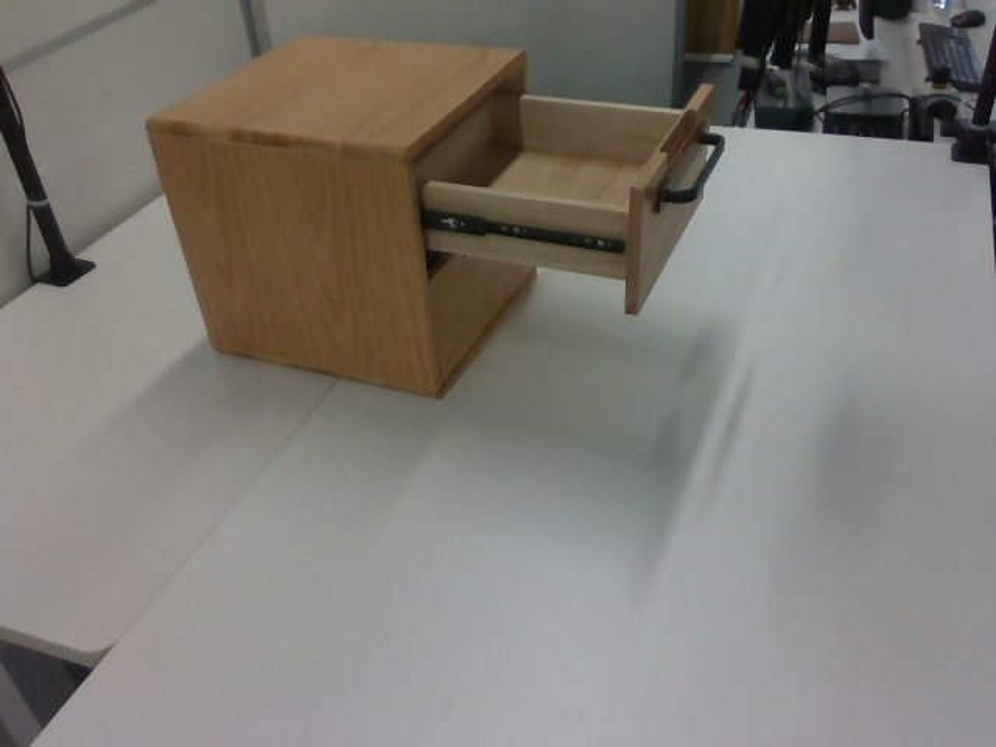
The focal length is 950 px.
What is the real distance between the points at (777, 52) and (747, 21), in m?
0.13
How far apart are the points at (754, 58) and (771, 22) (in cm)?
4.4
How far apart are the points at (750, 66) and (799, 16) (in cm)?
9.1
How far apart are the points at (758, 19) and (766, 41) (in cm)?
3.2
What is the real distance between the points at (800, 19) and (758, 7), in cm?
10.9
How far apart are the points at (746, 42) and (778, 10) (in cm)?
4.8
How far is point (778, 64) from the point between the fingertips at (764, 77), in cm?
4.4
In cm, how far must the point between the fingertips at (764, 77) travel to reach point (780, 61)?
4.4
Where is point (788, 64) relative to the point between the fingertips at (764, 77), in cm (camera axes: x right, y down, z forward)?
3.1, -2.1, 2.4
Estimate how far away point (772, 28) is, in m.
0.92
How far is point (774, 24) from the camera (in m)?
0.92
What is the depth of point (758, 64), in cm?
93.3
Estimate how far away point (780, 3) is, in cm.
90.9
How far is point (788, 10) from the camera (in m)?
0.92
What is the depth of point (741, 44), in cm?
90.9
